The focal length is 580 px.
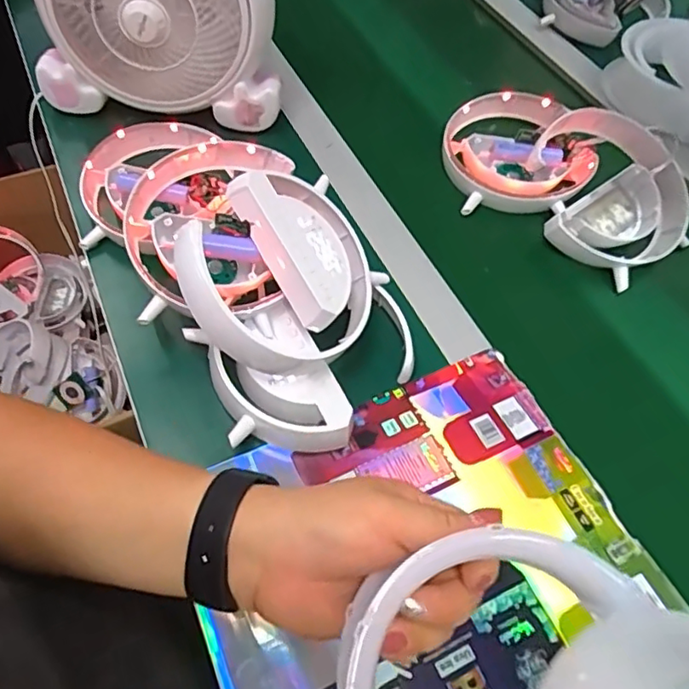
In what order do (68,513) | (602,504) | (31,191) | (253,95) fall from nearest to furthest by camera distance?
1. (68,513)
2. (602,504)
3. (253,95)
4. (31,191)

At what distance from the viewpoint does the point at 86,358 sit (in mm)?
863

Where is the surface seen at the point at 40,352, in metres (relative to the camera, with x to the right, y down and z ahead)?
(-0.514, 0.013, 0.929)

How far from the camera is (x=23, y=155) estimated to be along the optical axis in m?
1.03

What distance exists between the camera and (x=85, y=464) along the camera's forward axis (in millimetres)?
325

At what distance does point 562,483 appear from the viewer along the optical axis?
45.9cm

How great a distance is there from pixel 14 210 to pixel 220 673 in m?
0.83

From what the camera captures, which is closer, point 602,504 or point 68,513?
point 68,513

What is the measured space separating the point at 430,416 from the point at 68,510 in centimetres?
26.7

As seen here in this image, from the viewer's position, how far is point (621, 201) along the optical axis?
1.935 feet

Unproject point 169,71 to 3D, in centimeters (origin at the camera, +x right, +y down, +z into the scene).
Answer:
(-17.2, -26.9, 52.5)

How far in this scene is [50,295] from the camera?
98.1 centimetres

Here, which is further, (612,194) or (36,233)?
(36,233)

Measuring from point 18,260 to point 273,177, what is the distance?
2.461 feet

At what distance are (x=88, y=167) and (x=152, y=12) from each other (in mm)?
157

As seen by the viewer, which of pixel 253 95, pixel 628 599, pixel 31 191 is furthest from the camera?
pixel 31 191

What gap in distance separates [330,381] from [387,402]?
0.194 ft

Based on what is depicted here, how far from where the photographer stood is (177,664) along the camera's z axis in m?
0.36

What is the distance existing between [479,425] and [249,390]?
0.18 m

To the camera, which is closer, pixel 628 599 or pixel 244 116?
pixel 628 599

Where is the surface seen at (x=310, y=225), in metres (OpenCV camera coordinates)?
(-0.028, -0.092, 0.436)

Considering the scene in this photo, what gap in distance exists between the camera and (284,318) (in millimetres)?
460

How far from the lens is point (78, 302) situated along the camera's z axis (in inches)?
38.49
